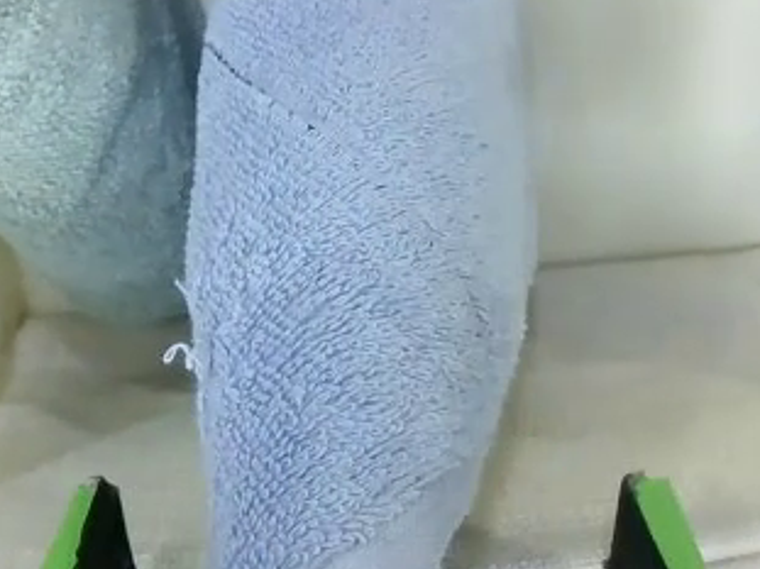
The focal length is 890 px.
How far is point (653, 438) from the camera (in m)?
0.193
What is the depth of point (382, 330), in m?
0.128
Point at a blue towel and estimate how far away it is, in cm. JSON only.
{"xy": [360, 223], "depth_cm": 13.4}
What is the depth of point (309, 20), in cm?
14.7
